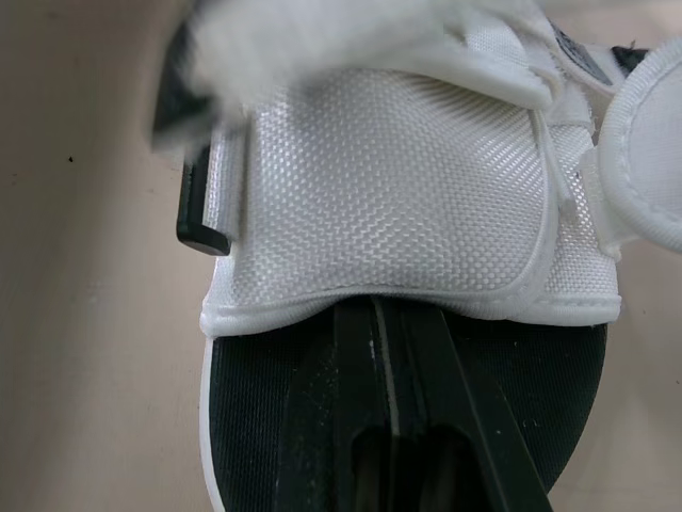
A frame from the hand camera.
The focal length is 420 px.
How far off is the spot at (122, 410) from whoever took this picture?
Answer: Approximately 0.102 m.
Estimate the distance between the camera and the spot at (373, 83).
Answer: Looks like 0.073 m.
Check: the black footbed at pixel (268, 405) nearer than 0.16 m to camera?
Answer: Yes.
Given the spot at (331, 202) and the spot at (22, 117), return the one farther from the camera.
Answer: The spot at (22, 117) is more distant.
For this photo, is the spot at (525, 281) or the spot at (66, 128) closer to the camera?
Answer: the spot at (525, 281)
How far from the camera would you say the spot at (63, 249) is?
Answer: The depth is 0.117 m.
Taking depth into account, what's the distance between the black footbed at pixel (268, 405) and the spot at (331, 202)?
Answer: Roughly 0.041 m.
